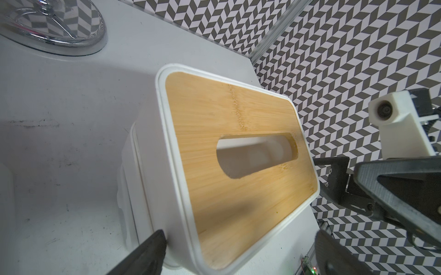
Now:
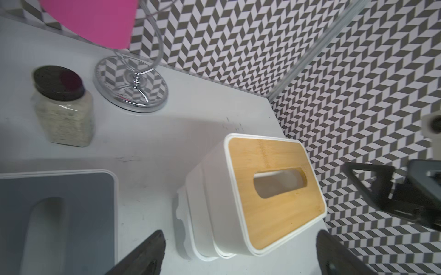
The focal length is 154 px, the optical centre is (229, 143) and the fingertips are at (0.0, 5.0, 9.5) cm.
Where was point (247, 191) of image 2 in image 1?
[204, 167]
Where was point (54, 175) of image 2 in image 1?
out of view
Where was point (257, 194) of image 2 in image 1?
[223, 173]
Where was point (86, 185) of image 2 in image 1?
out of view
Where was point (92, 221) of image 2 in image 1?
out of view
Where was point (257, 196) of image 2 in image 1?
[223, 176]
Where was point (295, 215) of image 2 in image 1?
[282, 197]
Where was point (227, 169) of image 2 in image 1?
[162, 127]
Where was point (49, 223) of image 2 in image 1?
out of view
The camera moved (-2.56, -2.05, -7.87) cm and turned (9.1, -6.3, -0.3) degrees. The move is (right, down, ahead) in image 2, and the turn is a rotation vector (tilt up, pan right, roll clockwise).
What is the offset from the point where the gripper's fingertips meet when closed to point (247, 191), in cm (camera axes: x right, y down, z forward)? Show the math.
Match in image 1: (204, 167)
Lens distortion: small
Without the rotation = (204, 167) rotated by (-9.1, 6.3, 0.3) degrees = (220, 192)
Disparity in x = 220 - 247 = -27 px
Pixels from centre = 220 - 229 = -9 px
Depth = (focal length * move right - pixels from centre * move ahead) / disparity = (154 * (-2.56) - (-9) * (-7.87)) / (-27) = (-394.24 - 70.83) / (-27) = -465.07 / (-27) = 17.2 cm
Right of the camera: about 2.0 cm
Down from the camera: about 4.9 cm
Offset = (right, down, depth) - fingertips = (2.0, 4.9, 17.2) - (0.0, 5.0, 9.5) = (2.0, -0.1, 7.7) cm
Would closing now pinch that exact spot? no
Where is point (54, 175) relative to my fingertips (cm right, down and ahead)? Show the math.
Match in image 1: out of view, so can't triangulate
Depth: about 19.3 cm
Right of the camera: about -22.0 cm
Down from the camera: about 3.7 cm
Offset = (right, down, depth) - fingertips = (-22.0, 3.7, 19.3) - (0.0, 5.0, 9.5) = (-22.0, -1.3, 9.8) cm
Would closing now pinch that exact spot? no
